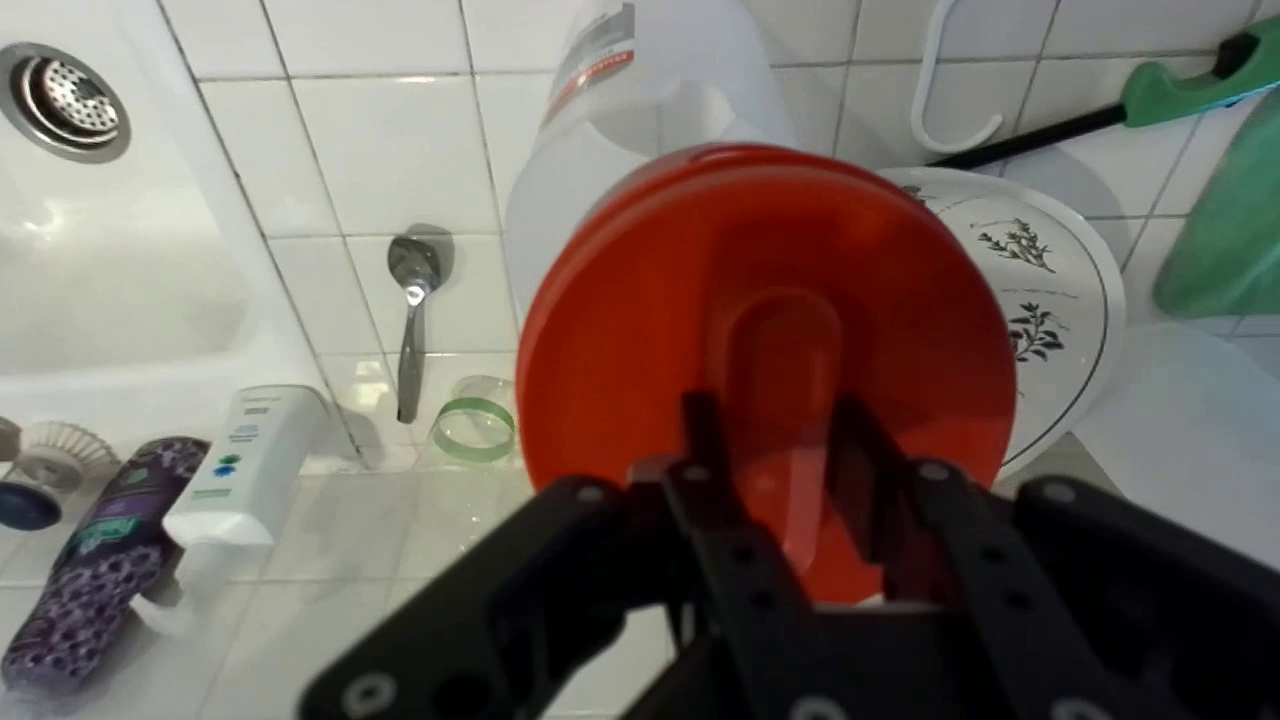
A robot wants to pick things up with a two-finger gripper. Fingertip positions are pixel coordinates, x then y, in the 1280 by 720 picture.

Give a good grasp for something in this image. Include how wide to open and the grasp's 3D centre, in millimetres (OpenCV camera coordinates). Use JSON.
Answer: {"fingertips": [[394, 309], [438, 315]], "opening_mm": 33, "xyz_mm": [-171, -37, 557]}

